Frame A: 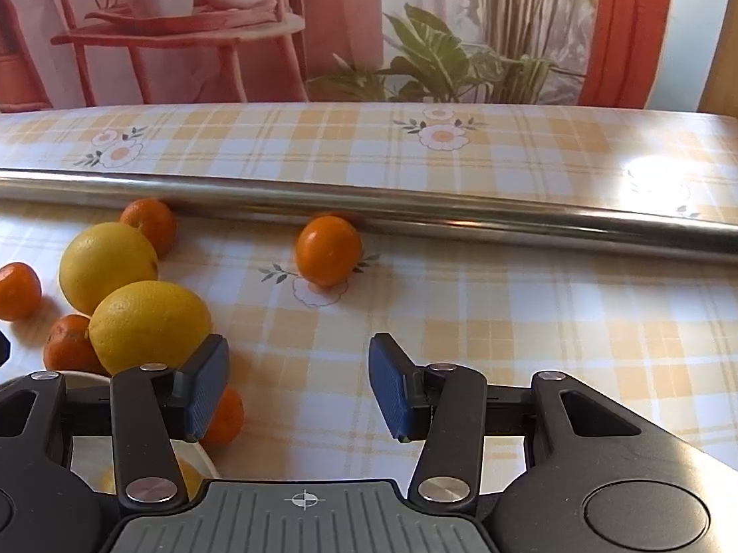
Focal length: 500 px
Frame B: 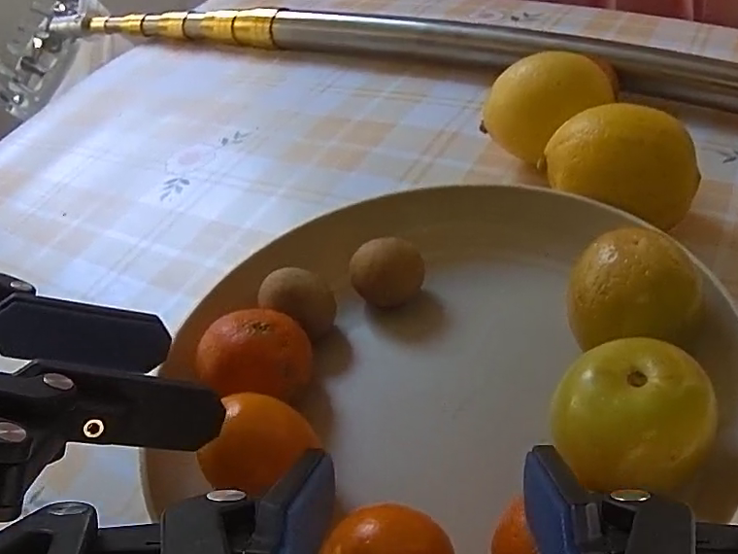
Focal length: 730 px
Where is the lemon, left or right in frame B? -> right
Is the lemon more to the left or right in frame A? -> left
